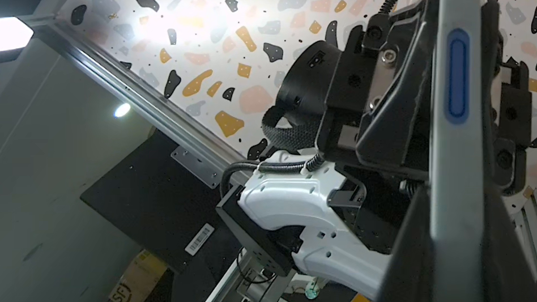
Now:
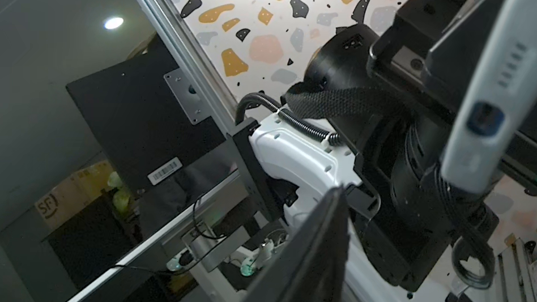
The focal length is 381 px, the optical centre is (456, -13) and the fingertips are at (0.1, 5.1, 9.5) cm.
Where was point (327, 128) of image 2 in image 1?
[304, 158]
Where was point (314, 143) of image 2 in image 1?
[295, 176]
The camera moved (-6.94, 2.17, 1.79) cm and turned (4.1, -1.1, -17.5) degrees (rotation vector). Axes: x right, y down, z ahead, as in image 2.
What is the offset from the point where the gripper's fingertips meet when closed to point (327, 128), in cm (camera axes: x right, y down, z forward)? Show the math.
In image 1: (304, 158)
Lens distortion: small
With the camera's turn undone = (304, 158) rotated by (-4.1, 1.1, 17.5) degrees = (258, 135)
Shift in x = 258 − 327 = -69 px
Pixels from centre = 258 − 456 = -198 px
Depth = (focal length × move right − pixels from centre × move ahead) ÷ shift = (381 × (-6.94) − (-198) × 1.79) ÷ (-69) = (-2644.14 − (-354.42)) ÷ (-69) = -2289.72 ÷ (-69) = 33.2 cm
Right of the camera ≈ -11.3 cm
Down from the camera ≈ 11.5 cm
Offset = (right, down, depth) − fingertips = (-11.3, 11.5, 33.2) − (0.1, 5.1, 9.5) = (-11.4, 6.4, 23.7) cm
Is that point where the fingertips would close? no
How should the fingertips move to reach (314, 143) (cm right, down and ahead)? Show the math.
In image 1: (295, 176)
Lens distortion: small
With the camera's turn undone = (295, 176) rotated by (-4.1, 1.1, 17.5) degrees = (244, 150)
Shift in x = 244 − 314 = -70 px
Pixels from centre = 244 − 456 = -212 px
Depth = (focal length × move right − pixels from centre × move ahead) ÷ shift = (381 × (-6.94) − (-212) × 1.79) ÷ (-70) = (-2644.14 − (-379.48)) ÷ (-70) = -2264.66 ÷ (-70) = 32.4 cm
Right of the camera ≈ -12.1 cm
Down from the camera ≈ 12.3 cm
Offset = (right, down, depth) − fingertips = (-12.1, 12.3, 32.4) − (0.1, 5.1, 9.5) = (-12.2, 7.2, 22.9) cm
Is that point where the fingertips would close? no
